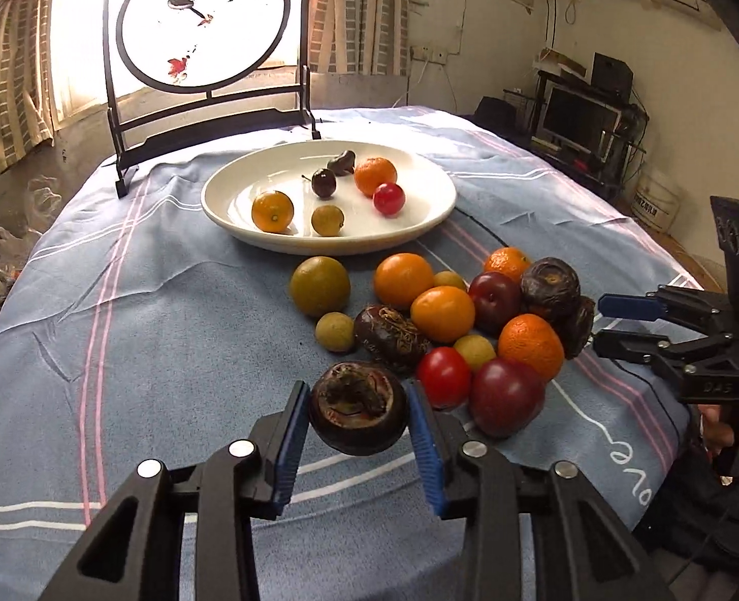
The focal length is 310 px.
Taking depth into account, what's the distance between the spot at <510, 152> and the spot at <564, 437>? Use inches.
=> 22.9 inches
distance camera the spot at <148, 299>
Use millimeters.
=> 199 millimeters
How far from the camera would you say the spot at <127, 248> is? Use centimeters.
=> 24.3 centimeters
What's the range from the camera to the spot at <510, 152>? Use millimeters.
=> 542 millimeters
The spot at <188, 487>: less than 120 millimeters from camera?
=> yes
